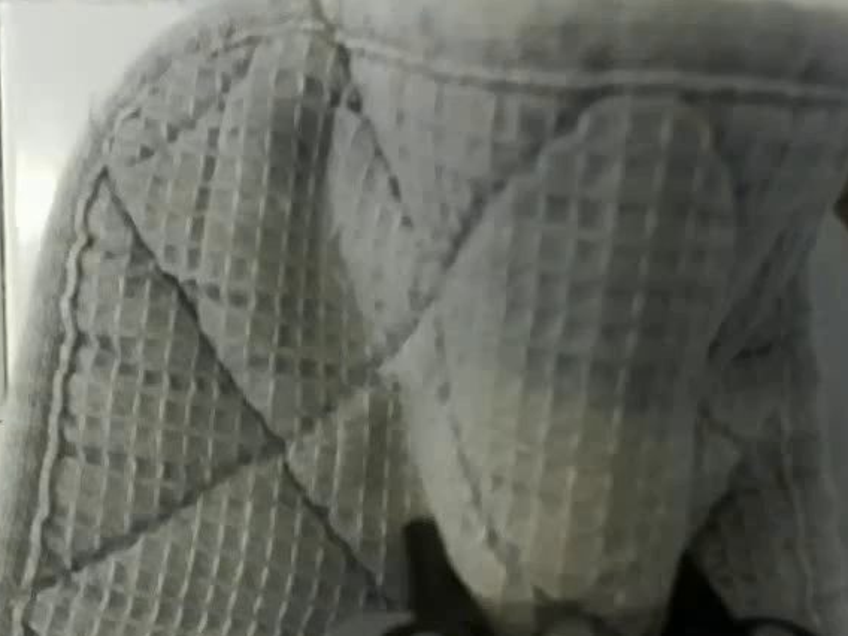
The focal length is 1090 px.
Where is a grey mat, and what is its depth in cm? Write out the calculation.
Location: (220, 408)
Edge pixels: (12, 399), (832, 458)
Span in pixels = √((832 - 12)² + (458 - 399)²) = 822 px
Actual span ≈ 12.1 cm
Depth = focal length · actual span / span in pixels = 1090 · 12.1 / 822 = 16.0 cm
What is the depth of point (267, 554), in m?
0.17
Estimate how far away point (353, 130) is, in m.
0.15
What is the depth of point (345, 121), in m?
0.15
